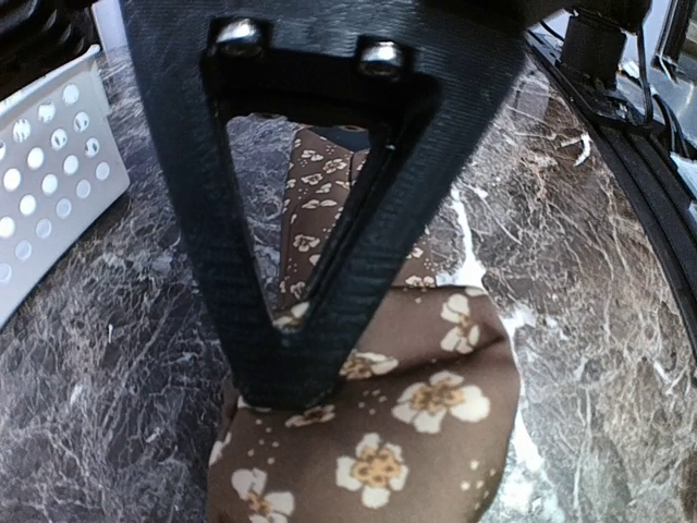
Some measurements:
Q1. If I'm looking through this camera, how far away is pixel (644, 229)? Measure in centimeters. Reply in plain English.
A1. Roughly 16.2 cm from the viewpoint.

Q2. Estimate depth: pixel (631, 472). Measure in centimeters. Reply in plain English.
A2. It's about 8.7 cm away.

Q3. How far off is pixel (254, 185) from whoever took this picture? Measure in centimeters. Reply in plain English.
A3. Approximately 18.8 cm.

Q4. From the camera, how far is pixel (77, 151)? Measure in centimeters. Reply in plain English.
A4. 14.5 cm or so.

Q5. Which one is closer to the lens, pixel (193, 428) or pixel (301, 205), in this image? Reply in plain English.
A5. Pixel (193, 428), I think.

